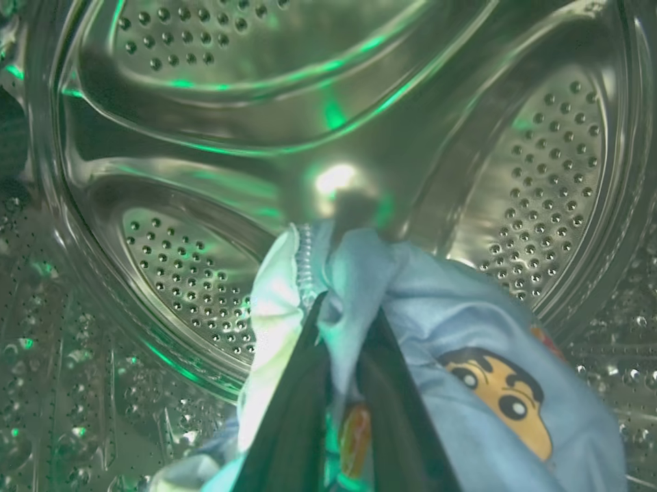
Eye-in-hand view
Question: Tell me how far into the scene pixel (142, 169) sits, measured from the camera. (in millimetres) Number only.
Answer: 239

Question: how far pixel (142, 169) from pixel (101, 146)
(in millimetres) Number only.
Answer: 28

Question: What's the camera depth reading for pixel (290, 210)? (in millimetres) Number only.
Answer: 261

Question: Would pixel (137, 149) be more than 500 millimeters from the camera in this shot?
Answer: no

